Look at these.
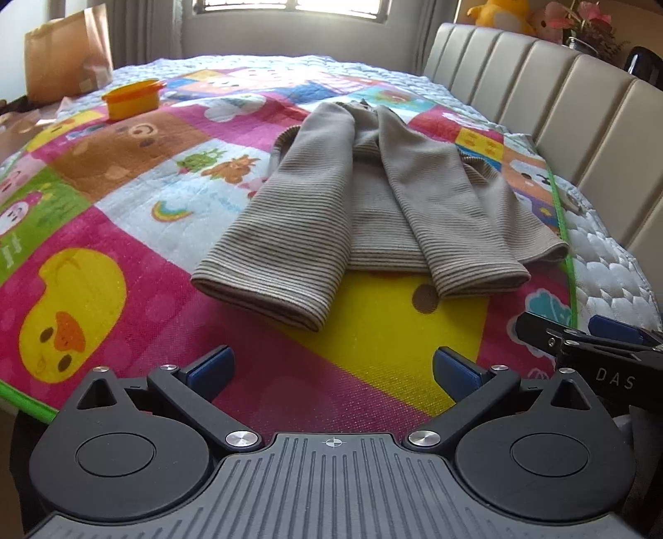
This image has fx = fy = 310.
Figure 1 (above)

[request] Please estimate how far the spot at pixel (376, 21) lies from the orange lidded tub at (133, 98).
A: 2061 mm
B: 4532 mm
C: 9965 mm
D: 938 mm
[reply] A
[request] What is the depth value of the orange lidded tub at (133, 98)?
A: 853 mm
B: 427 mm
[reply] B
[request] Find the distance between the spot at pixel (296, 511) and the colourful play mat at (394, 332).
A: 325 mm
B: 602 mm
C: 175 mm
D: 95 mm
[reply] C
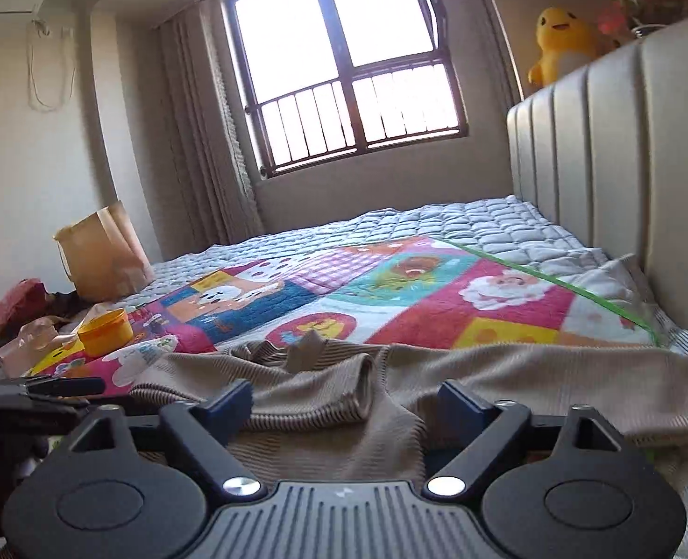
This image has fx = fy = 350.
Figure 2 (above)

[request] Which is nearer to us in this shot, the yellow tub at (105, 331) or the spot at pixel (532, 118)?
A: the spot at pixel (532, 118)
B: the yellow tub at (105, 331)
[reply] B
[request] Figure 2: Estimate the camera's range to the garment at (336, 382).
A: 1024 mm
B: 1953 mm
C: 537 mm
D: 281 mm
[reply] D
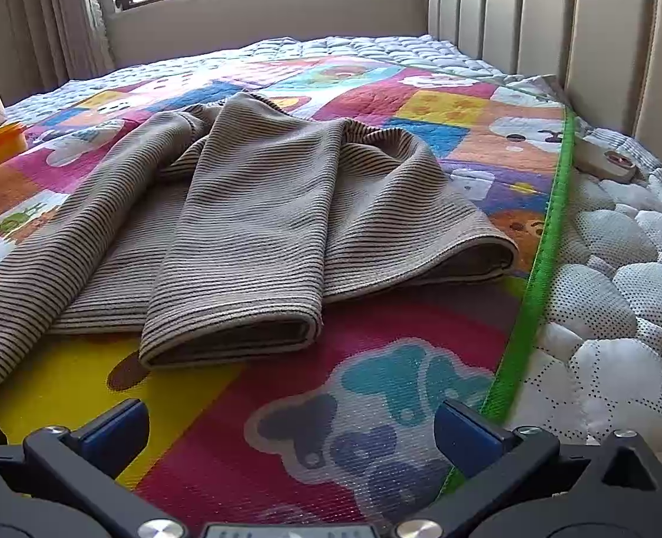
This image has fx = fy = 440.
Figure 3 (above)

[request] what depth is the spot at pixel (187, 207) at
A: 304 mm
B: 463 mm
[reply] A
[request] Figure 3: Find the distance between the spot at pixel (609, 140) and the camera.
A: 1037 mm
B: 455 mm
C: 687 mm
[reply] B
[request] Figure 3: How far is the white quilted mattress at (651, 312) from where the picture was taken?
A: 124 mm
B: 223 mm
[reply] B
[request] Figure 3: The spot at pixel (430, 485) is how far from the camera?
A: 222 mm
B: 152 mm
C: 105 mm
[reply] B
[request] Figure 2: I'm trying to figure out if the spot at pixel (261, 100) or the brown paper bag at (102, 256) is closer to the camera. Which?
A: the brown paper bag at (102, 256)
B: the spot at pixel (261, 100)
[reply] A
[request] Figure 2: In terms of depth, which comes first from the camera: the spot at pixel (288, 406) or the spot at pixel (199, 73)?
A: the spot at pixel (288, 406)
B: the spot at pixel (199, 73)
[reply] A
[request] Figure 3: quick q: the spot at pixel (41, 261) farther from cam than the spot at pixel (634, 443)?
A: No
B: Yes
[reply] B
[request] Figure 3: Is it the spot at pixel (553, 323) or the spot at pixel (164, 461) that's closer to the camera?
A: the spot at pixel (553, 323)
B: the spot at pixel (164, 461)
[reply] B
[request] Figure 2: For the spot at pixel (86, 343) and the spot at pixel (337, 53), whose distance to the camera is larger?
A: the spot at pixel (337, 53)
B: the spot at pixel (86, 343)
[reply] A
